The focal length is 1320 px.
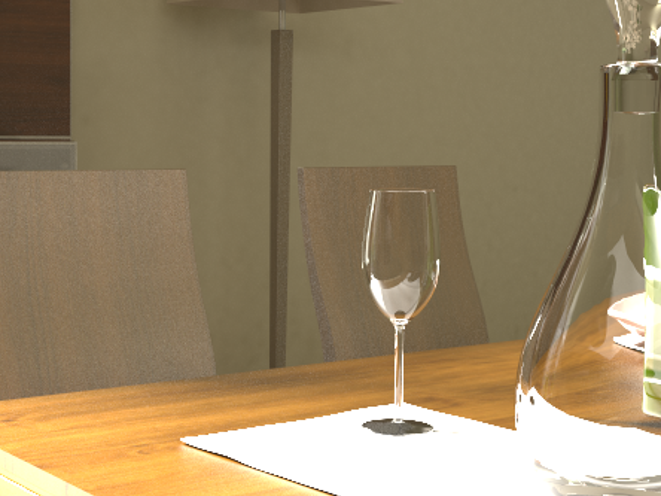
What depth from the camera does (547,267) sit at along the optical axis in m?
5.09

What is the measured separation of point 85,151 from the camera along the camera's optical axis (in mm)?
3831

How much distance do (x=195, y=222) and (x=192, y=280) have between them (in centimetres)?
213

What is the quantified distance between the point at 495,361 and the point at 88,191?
24.9 inches

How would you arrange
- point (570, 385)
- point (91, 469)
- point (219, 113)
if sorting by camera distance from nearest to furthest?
point (570, 385), point (91, 469), point (219, 113)

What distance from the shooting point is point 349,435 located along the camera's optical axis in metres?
1.25

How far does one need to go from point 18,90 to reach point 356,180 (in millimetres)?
1728

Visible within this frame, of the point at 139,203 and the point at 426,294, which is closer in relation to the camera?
the point at 426,294

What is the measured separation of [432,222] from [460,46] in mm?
3557

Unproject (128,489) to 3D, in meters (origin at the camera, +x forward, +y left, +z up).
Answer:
(1.06, 0.16, -0.20)

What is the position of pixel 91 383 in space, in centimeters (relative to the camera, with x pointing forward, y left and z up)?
(183, 33, -19)

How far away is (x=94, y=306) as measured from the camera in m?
1.86

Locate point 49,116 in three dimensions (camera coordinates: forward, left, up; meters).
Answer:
(3.71, 0.80, 0.37)

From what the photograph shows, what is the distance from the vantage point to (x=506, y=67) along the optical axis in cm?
487

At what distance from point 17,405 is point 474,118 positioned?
3585 millimetres

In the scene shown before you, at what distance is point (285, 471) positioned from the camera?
1118mm

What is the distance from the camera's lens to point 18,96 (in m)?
3.64

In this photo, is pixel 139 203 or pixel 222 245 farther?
pixel 222 245

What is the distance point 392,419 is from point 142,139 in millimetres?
2750

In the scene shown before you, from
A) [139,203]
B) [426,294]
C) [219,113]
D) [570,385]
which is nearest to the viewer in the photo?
[570,385]

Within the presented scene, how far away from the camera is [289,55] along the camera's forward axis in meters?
3.85

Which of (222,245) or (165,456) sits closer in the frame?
(165,456)

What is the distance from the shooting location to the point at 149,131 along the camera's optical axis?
3.96 meters
